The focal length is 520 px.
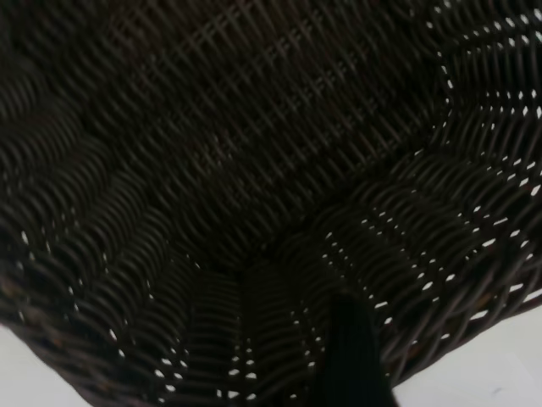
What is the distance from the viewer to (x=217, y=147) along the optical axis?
0.241m

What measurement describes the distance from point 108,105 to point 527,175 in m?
0.171

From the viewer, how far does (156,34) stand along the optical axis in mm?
228

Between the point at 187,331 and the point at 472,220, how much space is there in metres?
0.107

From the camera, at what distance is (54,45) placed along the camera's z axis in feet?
0.721

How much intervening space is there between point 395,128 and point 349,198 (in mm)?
39

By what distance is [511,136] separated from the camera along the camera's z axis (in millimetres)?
196

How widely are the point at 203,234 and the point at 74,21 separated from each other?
10.7 cm

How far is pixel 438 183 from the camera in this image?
8.28 inches

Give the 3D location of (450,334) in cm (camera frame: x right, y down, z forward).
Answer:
(5.2, 3.8, 15.7)

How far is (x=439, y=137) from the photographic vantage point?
237 mm

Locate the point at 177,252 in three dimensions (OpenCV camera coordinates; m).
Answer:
(-0.046, 0.020, 0.239)

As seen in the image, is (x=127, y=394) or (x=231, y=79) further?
(x=231, y=79)

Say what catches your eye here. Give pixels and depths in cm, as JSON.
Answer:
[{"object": "black basket", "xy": [254, 169], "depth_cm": 24.3}]

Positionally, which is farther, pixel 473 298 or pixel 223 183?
pixel 223 183

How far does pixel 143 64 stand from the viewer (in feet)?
0.754

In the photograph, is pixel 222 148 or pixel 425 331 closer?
pixel 425 331

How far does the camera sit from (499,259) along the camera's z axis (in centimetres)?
15.9
